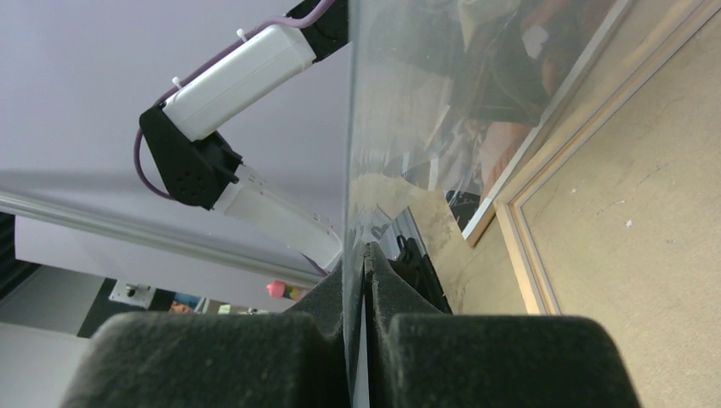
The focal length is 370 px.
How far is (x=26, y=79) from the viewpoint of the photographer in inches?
26.68

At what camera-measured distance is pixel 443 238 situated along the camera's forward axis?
1.920 feet

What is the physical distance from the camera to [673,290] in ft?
0.82

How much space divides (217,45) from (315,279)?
56.5 cm

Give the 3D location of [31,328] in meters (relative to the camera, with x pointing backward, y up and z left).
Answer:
(-2.653, -0.860, 2.445)

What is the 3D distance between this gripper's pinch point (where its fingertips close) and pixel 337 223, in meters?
0.74

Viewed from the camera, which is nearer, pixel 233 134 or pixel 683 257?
pixel 683 257

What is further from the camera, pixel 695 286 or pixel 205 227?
pixel 205 227

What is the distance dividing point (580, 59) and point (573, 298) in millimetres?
251

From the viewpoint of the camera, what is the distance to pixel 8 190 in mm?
788

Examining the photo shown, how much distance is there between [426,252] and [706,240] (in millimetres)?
408

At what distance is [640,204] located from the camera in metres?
0.29

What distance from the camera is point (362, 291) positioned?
96 millimetres

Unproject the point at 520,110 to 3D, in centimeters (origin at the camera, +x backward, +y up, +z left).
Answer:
(-41.7, 11.3, -17.4)

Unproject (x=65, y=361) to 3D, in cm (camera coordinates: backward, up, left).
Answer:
(-256.9, -106.7, 212.4)

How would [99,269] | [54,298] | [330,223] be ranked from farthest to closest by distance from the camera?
1. [54,298]
2. [99,269]
3. [330,223]

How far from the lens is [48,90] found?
690mm

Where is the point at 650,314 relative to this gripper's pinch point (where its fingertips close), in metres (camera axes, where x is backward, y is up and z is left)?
(-0.112, -0.060, -0.205)

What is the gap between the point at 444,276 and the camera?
1.814 feet

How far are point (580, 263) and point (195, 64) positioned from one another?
0.70 metres

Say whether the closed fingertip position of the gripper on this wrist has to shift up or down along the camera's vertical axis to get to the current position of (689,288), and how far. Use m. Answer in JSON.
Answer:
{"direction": "down", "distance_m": 0.037}

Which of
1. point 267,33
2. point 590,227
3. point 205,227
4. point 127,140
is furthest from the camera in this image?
point 205,227

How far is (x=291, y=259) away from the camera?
0.93 meters

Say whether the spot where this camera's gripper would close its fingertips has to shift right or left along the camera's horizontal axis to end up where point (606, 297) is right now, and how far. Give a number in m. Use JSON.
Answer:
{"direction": "right", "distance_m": 0.195}

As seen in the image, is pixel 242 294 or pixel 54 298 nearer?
pixel 242 294

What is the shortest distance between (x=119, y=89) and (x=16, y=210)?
0.38 m

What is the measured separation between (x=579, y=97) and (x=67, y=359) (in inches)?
134.68
